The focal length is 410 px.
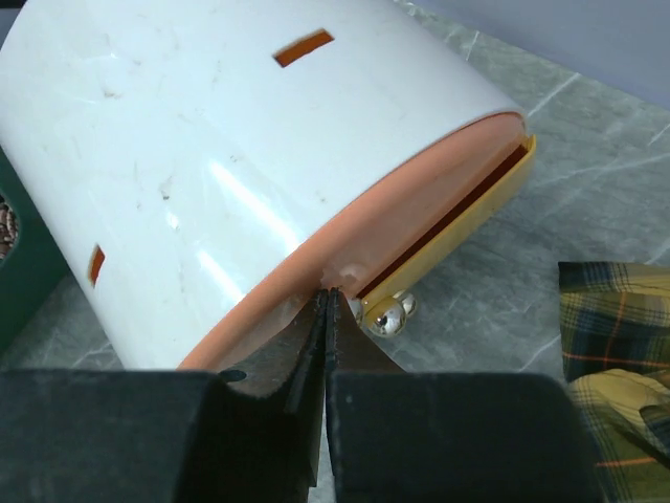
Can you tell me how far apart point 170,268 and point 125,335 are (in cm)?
4.1

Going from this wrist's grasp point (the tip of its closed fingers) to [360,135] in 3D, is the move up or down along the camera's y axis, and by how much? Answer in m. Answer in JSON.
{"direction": "up", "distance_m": 0.054}

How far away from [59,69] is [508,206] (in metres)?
0.313

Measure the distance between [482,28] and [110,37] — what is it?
316 mm

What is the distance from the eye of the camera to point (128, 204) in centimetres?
14.4

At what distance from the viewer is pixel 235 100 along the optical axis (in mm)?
135

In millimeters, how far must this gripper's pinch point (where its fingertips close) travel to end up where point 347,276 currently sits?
11

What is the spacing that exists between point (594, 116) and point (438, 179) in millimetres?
273

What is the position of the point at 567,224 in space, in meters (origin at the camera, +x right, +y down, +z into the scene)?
(0.182, -0.020, 0.330)

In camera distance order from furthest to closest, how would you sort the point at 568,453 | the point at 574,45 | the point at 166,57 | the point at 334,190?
the point at 574,45
the point at 166,57
the point at 334,190
the point at 568,453

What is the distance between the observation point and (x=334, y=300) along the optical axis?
0.132 m

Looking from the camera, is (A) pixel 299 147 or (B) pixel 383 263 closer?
(A) pixel 299 147

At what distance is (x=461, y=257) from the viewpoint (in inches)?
13.87

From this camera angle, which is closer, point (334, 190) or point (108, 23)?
point (334, 190)

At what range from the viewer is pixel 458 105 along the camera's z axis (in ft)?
0.446

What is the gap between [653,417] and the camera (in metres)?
0.267

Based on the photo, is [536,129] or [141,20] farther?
[536,129]

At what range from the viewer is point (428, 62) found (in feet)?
0.477

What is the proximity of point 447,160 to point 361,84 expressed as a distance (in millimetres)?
38

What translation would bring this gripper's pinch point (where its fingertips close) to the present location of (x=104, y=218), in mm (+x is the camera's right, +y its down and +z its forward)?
(-83, -30, 1)

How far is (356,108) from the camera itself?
5.16 inches

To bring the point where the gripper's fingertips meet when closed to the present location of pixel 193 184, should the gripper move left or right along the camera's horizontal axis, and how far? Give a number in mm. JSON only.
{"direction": "left", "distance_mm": 44}

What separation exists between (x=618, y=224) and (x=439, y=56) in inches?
9.93

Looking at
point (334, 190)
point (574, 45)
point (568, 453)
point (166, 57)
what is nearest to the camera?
point (568, 453)

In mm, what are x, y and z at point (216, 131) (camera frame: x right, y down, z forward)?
(-41, -38, 134)

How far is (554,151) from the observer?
1.105ft

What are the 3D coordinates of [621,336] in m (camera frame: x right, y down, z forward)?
(0.202, 0.064, 0.295)
